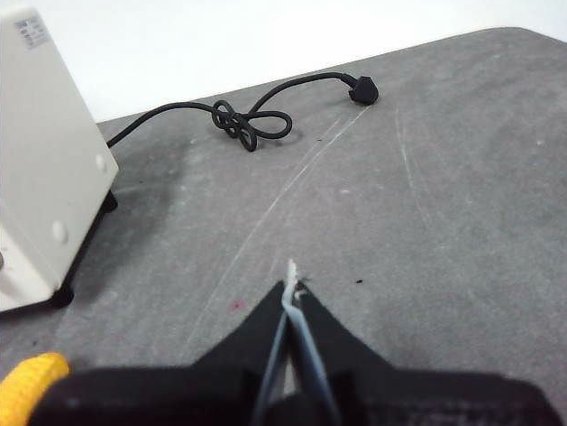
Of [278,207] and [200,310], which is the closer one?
[200,310]

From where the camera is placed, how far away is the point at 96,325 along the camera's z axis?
30.9 cm

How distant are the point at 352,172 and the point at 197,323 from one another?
210 mm

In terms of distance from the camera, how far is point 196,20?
2.130 ft

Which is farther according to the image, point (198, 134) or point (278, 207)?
point (198, 134)

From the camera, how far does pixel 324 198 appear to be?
14.89 inches

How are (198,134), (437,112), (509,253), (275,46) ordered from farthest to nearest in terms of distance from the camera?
1. (275,46)
2. (198,134)
3. (437,112)
4. (509,253)

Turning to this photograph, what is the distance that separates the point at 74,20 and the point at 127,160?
0.877 feet

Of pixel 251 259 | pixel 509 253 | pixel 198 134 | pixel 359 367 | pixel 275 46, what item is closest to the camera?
pixel 359 367

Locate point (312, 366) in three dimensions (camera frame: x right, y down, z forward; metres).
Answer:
(0.006, 0.033, 0.086)

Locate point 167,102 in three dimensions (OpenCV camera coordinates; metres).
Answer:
(-0.206, -0.196, 0.727)

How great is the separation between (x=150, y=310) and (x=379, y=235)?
0.606 ft

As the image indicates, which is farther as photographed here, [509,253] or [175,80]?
[175,80]

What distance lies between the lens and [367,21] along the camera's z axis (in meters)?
0.658

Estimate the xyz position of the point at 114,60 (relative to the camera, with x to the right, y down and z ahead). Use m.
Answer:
(-0.278, -0.253, 0.680)

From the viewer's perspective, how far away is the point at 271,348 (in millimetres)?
85

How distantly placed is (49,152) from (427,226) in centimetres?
30.5

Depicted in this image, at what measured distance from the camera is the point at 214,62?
0.689 meters

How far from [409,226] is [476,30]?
0.522m

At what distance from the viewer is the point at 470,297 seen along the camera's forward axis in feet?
0.824

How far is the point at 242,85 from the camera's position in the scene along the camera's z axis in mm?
714

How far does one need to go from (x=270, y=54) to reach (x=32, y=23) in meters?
0.401

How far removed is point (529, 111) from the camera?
1.381ft
